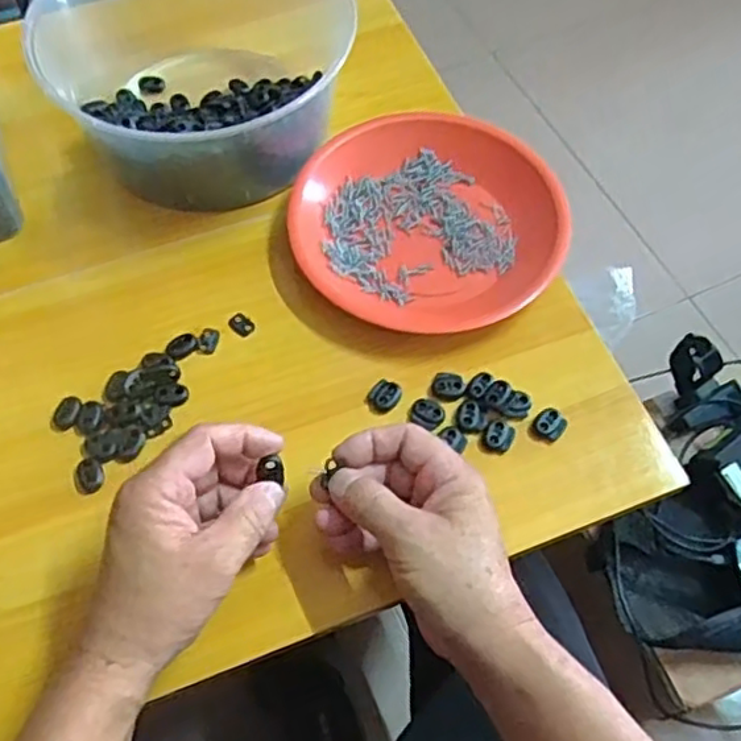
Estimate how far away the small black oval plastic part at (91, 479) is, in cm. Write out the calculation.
Endpoints: (88, 458), (88, 495)
Physical size ≈ 2.3 cm
Size in the image = 495 - 458 = 37 px
Focal length ≈ 760 px
Distance = focal length * physical size / size in the image = 760 * 2.3 / 37 = 47.2 cm
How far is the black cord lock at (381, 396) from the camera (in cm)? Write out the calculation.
Endpoints: (395, 381), (372, 411)
Physical size ≈ 2.5 cm
Size in the image = sqrt((395 - 372)^2 + (411 - 381)^2) = 38 px
Distance = focal length * physical size / size in the image = 760 * 2.5 / 38 = 50.0 cm
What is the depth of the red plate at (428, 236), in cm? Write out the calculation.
Endpoints: (287, 222), (571, 222)
Physical size ≈ 20.6 cm
Size in the image = 571 - 287 = 284 px
Distance = focal length * physical size / size in the image = 760 * 20.6 / 284 = 55.1 cm
